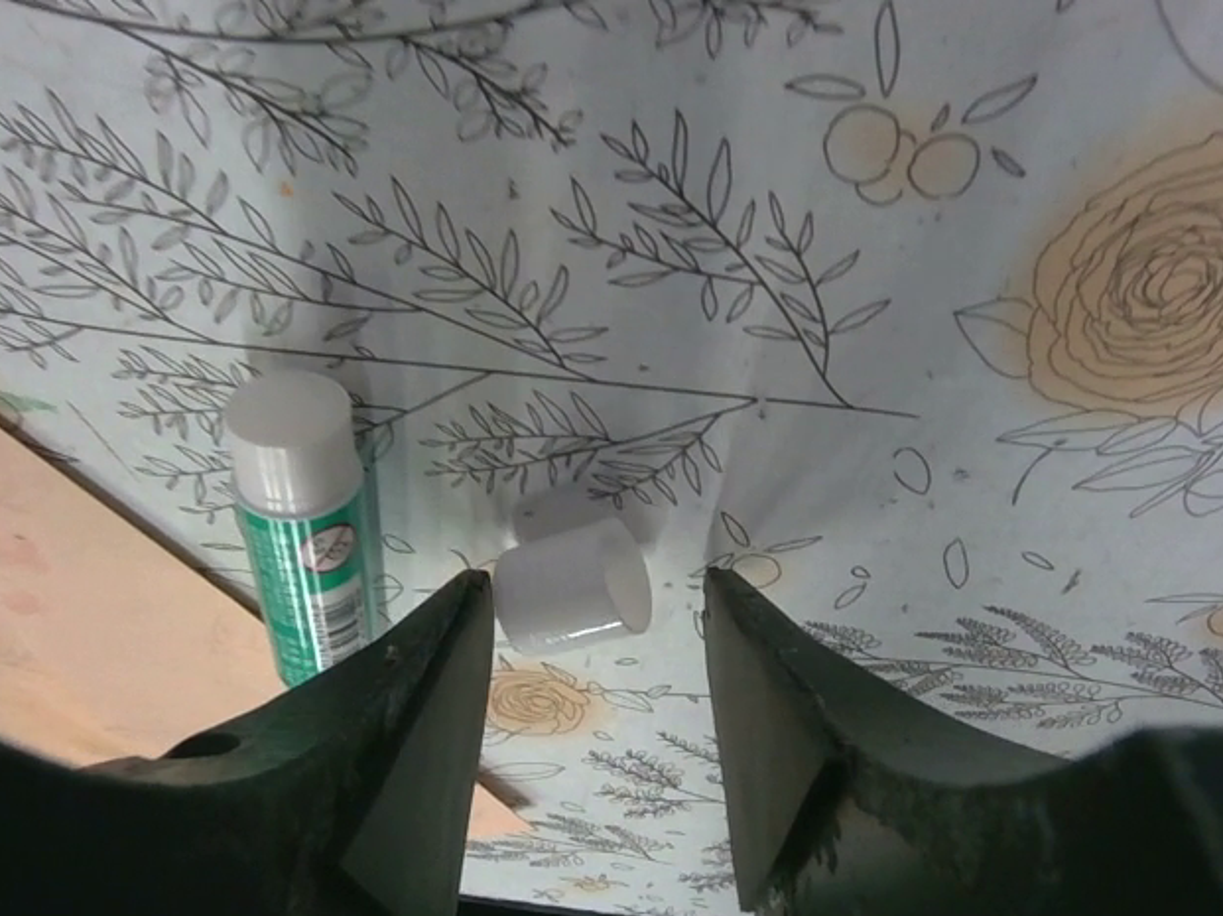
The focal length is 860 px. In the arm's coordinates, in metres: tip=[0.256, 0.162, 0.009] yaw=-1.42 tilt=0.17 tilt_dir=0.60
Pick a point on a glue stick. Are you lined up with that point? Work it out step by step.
Glue stick: at (300, 477)
Spot straight below the gripper: (596, 586)
Offset right in the picture ≈ -0.040 m
Offset up in the picture ≈ 0.033 m
Picture right, in the arm's axes = (cos(yaw), sin(yaw)) = (cos(-1.42), sin(-1.42)) = (0.150, -0.989)
Picture up, in the arm's axes = (-sin(yaw), cos(yaw)) = (0.989, 0.150)
Move = offset right × picture right + offset up × picture up = -0.040 × (0.150, -0.989) + 0.033 × (0.989, 0.150) = (0.027, 0.045) m
Goal = tip + move = (0.256, 0.162) + (0.027, 0.045) = (0.283, 0.207) m
Length of the move = √(0.027² + 0.045²) = 0.052 m
Lined up (within 0.02 m)? 0.052 ≥ 0.02, so no
